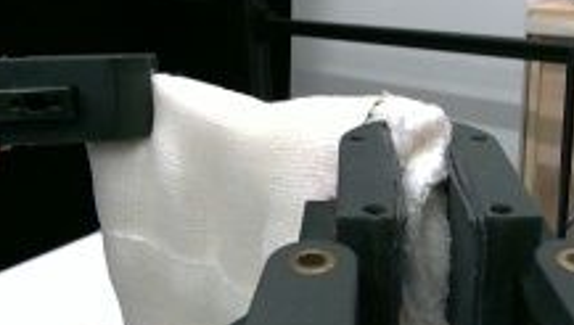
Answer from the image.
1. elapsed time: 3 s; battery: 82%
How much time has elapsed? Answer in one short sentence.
The elapsed time is 3 seconds.
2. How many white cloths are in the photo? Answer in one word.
One
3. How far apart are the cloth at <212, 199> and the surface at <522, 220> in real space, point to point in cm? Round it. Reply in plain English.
I'd say 9 centimeters.
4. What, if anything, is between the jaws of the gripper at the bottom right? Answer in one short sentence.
The gripper is holding the edge of a white cloth.
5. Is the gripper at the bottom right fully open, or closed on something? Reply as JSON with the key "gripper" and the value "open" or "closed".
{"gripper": "closed"}
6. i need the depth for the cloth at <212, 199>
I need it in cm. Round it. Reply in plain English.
Looks like 15 centimeters.
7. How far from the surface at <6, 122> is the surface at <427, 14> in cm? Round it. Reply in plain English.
Just about 152 centimeters.
